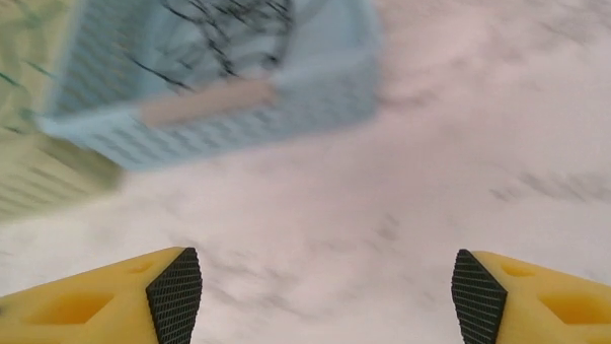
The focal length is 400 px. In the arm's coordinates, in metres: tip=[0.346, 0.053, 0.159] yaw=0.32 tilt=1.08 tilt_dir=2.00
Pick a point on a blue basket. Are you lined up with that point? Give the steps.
Blue basket: pixel (255, 101)
Spot straight below the gripper: (382, 341)
Offset right in the picture ≈ -0.055 m
Offset up in the picture ≈ 0.110 m
Picture right, in the arm's axes = (cos(yaw), sin(yaw)) = (cos(0.32), sin(0.32)) = (0.949, 0.315)
Picture up, in the arm's axes = (-sin(yaw), cos(yaw)) = (-0.315, 0.949)
Move = offset right × picture right + offset up × picture up = -0.055 × (0.949, 0.315) + 0.110 × (-0.315, 0.949) = (-0.087, 0.087) m
Target = tip + move = (0.346, 0.053) + (-0.087, 0.087) = (0.259, 0.140) m
Distance to move = √((-0.087)² + 0.087²) = 0.123 m
Lined up (within 0.02 m)? 0.123 ≥ 0.02, so no
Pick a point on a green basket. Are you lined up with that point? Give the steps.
Green basket: pixel (46, 173)
Spot straight below the gripper: (382, 341)
Offset right in the picture ≈ -0.198 m
Offset up in the picture ≈ 0.089 m
Picture right, in the arm's axes = (cos(yaw), sin(yaw)) = (cos(0.32), sin(0.32)) = (0.949, 0.315)
Picture up, in the arm's axes = (-sin(yaw), cos(yaw)) = (-0.315, 0.949)
Move = offset right × picture right + offset up × picture up = -0.198 × (0.949, 0.315) + 0.089 × (-0.315, 0.949) = (-0.216, 0.022) m
Target = tip + move = (0.346, 0.053) + (-0.216, 0.022) = (0.130, 0.075) m
Distance to move = √((-0.216)² + 0.022²) = 0.217 m
Lined up (within 0.02 m)? 0.217 ≥ 0.02, so no
